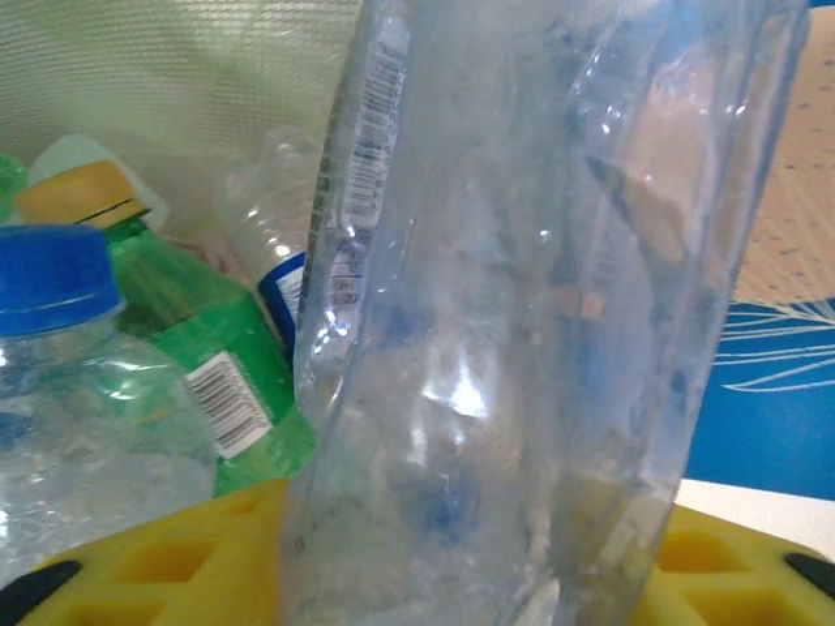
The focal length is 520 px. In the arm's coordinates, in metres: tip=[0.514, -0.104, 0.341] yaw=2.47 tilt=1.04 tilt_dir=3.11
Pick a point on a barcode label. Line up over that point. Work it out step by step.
Barcode label: pixel (232, 406)
Going straight down, the gripper lands at: (188, 456)
Gap right in the image: about 0.013 m
Gap up in the image: about 0.013 m
Image right, in the arm's axes = (cos(yaw), sin(yaw)) = (cos(2.47), sin(2.47)) = (-0.783, 0.622)
Image up, in the arm's axes = (-sin(yaw), cos(yaw)) = (-0.622, -0.783)
Move = gap right * image right + gap up * image up = 0.013 * (-0.783, 0.622) + 0.013 * (-0.622, -0.783) = (-0.018, -0.002) m
Goal = tip + move = (0.514, -0.104) + (-0.018, -0.002) = (0.496, -0.106) m
Distance to move = sqrt((-0.018)^2 + (-0.002)^2) = 0.018 m
Lined up already (within 0.02 m)? 0.018 < 0.02, so yes
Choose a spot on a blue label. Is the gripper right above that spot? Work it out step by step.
Blue label: pixel (281, 281)
Going straight down, the gripper lands at: (188, 456)
Gap right in the image: about 0.029 m
Gap up in the image: about 0.052 m
Image right, in the arm's axes = (cos(yaw), sin(yaw)) = (cos(2.47), sin(2.47)) = (-0.783, 0.622)
Image up, in the arm's axes = (-sin(yaw), cos(yaw)) = (-0.622, -0.783)
Move = gap right * image right + gap up * image up = 0.029 * (-0.783, 0.622) + 0.052 * (-0.622, -0.783) = (-0.055, -0.023) m
Goal = tip + move = (0.514, -0.104) + (-0.055, -0.023) = (0.459, -0.127) m
Distance to move = sqrt((-0.055)^2 + (-0.023)^2) = 0.060 m
Lined up (within 0.02 m)? 0.060 >= 0.02, so no
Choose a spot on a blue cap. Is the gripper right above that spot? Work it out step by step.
Blue cap: pixel (52, 278)
Going straight down, the gripper lands at: (188, 456)
Gap right in the image: about -0.041 m
Gap up in the image: about 0.044 m
Image right, in the arm's axes = (cos(yaw), sin(yaw)) = (cos(2.47), sin(2.47)) = (-0.783, 0.622)
Image up, in the arm's axes = (-sin(yaw), cos(yaw)) = (-0.622, -0.783)
Move = gap right * image right + gap up * image up = -0.041 * (-0.783, 0.622) + 0.044 * (-0.622, -0.783) = (0.005, -0.060) m
Goal = tip + move = (0.514, -0.104) + (0.005, -0.060) = (0.519, -0.164) m
Distance to move = sqrt(0.005^2 + (-0.060)^2) = 0.060 m
Lined up (within 0.02 m)? 0.060 >= 0.02, so no
